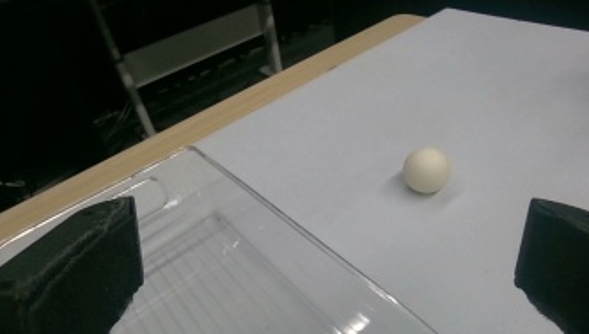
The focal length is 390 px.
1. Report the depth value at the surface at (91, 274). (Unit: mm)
about 67 millimetres
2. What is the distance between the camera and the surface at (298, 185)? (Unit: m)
about 0.381 metres
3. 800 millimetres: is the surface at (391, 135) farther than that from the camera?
no
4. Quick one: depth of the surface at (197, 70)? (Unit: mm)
about 2231 millimetres
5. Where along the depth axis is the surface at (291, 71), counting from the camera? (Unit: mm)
about 620 millimetres
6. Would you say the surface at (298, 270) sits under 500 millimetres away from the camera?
yes
